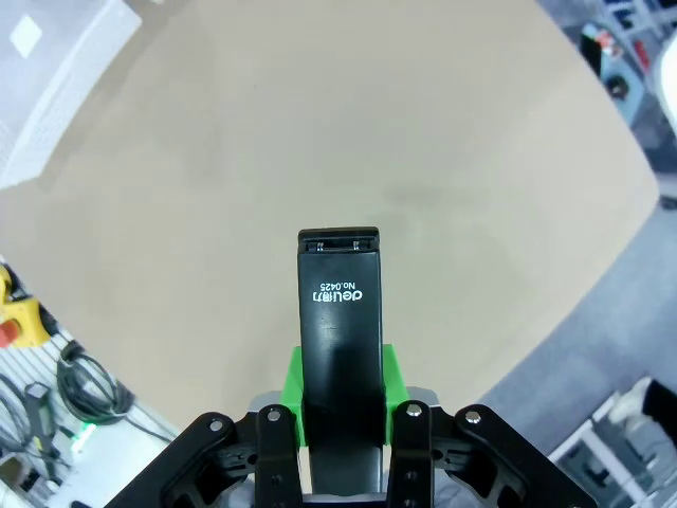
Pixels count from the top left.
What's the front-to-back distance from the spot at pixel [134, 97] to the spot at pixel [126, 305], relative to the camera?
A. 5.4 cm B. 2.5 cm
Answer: A
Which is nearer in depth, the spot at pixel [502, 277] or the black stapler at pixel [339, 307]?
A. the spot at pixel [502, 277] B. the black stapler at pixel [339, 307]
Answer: B
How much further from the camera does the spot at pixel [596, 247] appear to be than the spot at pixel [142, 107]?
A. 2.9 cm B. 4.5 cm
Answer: B
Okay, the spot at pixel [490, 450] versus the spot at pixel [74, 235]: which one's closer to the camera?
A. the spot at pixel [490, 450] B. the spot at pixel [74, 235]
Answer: A
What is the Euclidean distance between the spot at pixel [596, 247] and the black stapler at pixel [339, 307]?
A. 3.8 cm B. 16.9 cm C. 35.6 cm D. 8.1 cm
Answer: C
